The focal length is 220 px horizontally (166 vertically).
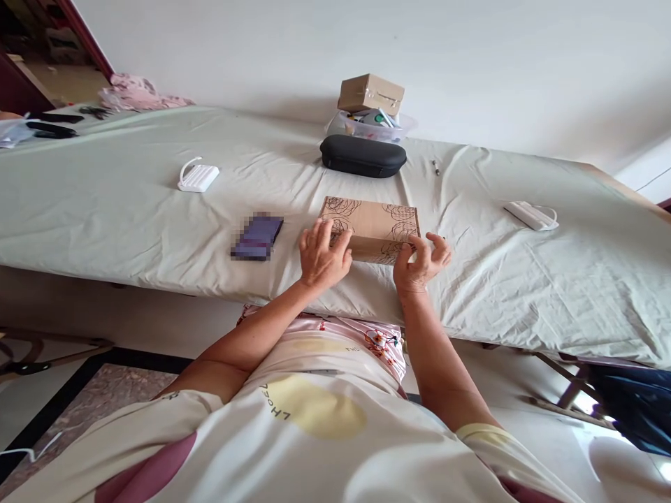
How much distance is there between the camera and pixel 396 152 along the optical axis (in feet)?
2.385

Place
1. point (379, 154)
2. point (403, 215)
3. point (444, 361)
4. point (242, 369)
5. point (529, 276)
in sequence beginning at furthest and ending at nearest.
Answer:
point (379, 154) → point (529, 276) → point (403, 215) → point (444, 361) → point (242, 369)

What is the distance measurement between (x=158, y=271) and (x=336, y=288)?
356mm

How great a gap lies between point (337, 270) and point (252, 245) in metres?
0.209

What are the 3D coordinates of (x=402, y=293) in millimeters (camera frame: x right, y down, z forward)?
(121, 102, 408)

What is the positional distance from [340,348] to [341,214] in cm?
31.9

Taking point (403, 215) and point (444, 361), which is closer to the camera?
point (444, 361)

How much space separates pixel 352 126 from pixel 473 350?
4.276ft

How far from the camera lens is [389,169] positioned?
2.470 feet

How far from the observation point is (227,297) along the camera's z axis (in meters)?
0.421

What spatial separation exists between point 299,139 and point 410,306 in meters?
0.987

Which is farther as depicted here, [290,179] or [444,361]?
[290,179]

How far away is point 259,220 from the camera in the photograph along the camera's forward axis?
536mm

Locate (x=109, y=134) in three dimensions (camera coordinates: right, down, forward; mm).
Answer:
(-799, -545, 742)

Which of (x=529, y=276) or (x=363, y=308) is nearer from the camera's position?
(x=363, y=308)

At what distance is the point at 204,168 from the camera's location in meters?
0.639

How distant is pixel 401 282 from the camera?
0.406 m

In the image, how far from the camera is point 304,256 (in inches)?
15.14

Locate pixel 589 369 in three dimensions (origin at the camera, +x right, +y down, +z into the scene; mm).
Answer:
(783, 482, 718)

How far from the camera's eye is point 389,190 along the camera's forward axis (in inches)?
28.73

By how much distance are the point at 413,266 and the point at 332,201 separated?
24.4 cm

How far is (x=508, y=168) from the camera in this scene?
3.271 feet

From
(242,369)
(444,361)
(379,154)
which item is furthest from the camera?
(379,154)
